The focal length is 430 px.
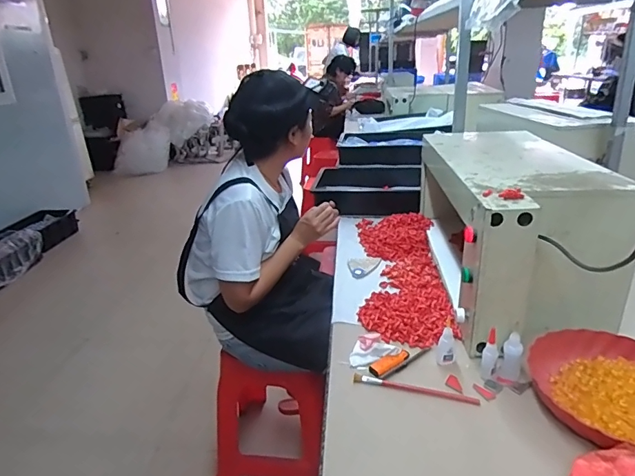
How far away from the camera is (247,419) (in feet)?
5.709

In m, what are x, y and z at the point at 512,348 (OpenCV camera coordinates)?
(0.321, 0.181, 0.730)

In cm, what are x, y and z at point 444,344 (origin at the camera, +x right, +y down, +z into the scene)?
(22.1, 18.5, 76.8)

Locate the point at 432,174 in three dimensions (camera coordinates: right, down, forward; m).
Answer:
(0.365, -0.202, 1.386)

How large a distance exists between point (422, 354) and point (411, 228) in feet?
1.781

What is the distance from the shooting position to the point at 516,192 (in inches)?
28.46

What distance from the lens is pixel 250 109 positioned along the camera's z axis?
99.3 cm

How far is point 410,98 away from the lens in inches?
95.45

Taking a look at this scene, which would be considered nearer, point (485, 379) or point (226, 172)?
point (485, 379)

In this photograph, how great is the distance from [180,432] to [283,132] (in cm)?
118.9

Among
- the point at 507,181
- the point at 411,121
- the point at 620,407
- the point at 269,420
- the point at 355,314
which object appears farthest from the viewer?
the point at 411,121

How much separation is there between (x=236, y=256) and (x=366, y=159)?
104.3cm

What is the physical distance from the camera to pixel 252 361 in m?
1.181

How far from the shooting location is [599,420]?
620 mm

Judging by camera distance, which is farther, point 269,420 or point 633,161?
point 269,420

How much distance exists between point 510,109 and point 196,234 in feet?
4.636

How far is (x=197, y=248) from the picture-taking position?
113.4cm

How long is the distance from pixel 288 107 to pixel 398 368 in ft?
2.164

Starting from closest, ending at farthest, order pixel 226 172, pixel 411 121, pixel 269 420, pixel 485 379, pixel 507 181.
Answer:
pixel 485 379
pixel 507 181
pixel 226 172
pixel 269 420
pixel 411 121

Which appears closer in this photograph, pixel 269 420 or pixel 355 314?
pixel 355 314

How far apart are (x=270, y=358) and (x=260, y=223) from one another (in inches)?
15.55

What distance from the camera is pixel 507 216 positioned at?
27.16 inches

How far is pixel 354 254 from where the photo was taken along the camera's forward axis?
47.88 inches
